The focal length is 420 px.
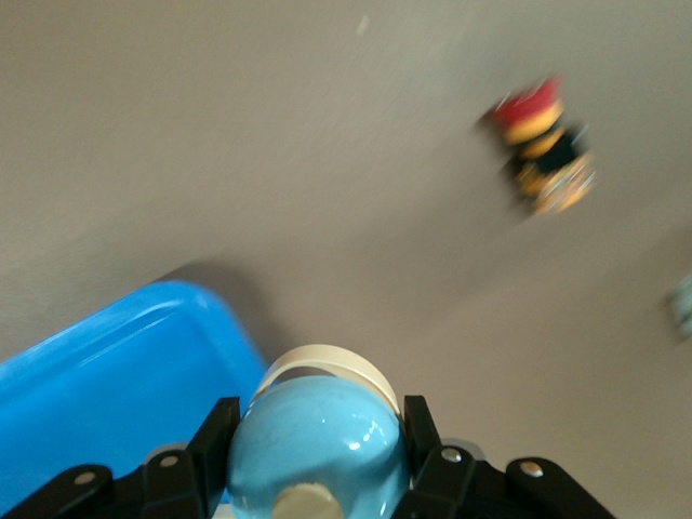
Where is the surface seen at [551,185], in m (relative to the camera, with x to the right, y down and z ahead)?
(0.129, -0.048, 0.264)

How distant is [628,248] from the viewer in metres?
0.313

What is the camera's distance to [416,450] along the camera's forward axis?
122mm

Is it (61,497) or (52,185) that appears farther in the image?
(52,185)

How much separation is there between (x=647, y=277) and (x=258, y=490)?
332mm

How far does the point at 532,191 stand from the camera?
0.274 meters

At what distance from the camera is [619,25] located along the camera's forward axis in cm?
28.3

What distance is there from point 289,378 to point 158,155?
0.171m

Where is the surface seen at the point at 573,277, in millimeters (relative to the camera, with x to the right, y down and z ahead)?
(167, 12, 309)

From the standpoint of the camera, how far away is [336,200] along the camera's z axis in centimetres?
26.9

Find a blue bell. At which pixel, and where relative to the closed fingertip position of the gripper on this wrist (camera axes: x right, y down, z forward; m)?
(319,455), offset (0.003, -0.006, -0.050)

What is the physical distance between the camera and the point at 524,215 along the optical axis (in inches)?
11.55

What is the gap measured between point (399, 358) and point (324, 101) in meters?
0.179

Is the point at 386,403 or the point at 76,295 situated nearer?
the point at 386,403

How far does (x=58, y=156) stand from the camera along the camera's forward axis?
0.778ft

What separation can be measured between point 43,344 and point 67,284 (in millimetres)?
42

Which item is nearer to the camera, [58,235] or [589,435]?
[58,235]

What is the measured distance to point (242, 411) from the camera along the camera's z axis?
255 mm
